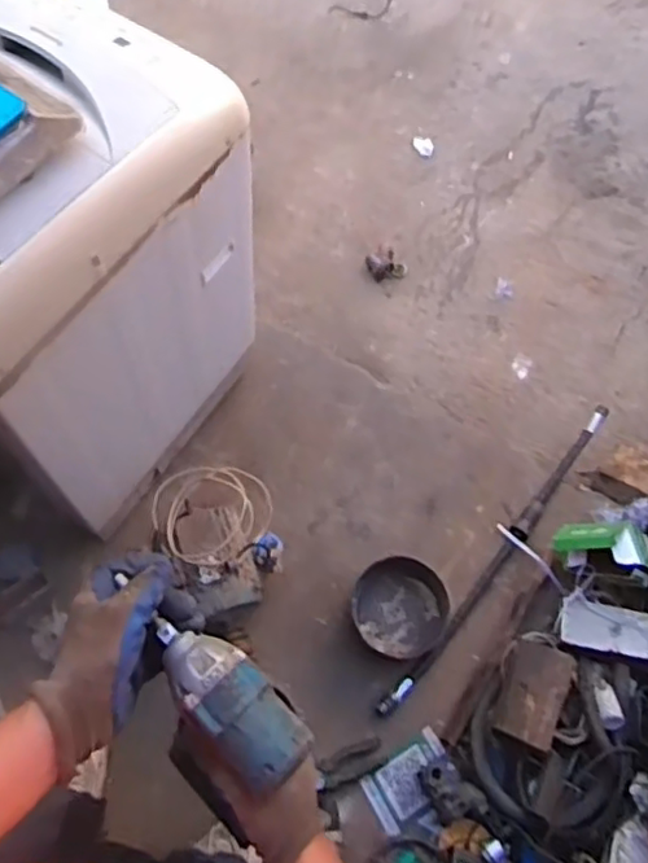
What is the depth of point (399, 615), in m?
1.48
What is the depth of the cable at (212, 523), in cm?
138.7
